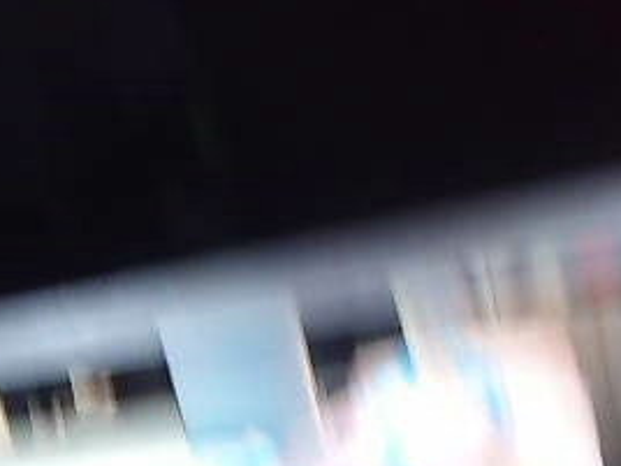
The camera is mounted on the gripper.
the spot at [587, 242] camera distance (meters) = 0.44
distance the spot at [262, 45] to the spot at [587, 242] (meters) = 0.15
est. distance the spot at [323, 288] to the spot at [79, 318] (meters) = 0.11
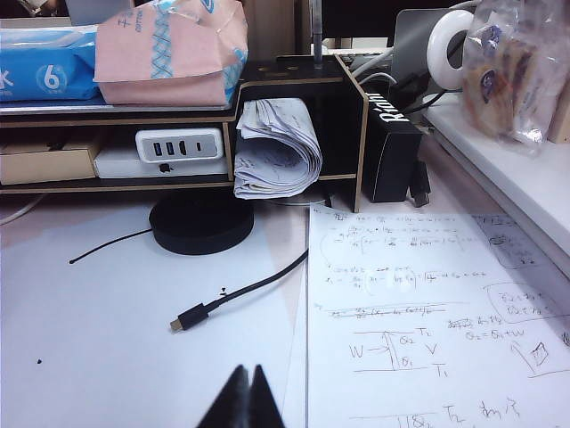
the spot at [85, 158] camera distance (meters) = 0.39
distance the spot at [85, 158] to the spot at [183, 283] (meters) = 0.16
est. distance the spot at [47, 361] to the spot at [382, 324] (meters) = 0.23
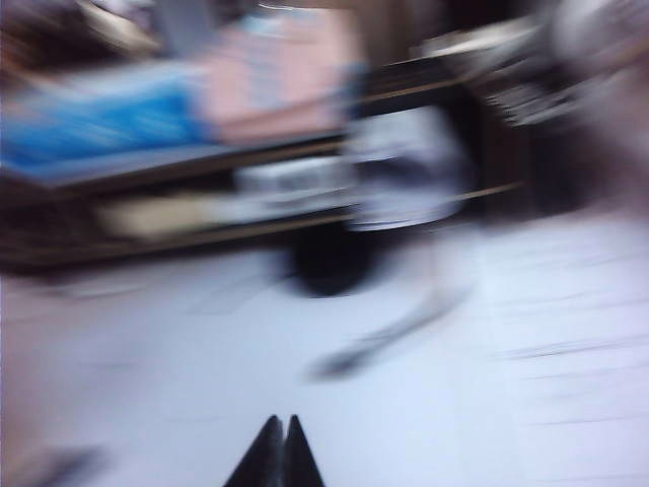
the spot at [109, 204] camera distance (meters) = 0.42
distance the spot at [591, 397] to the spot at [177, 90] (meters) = 0.37
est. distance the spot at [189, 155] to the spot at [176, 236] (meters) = 0.09
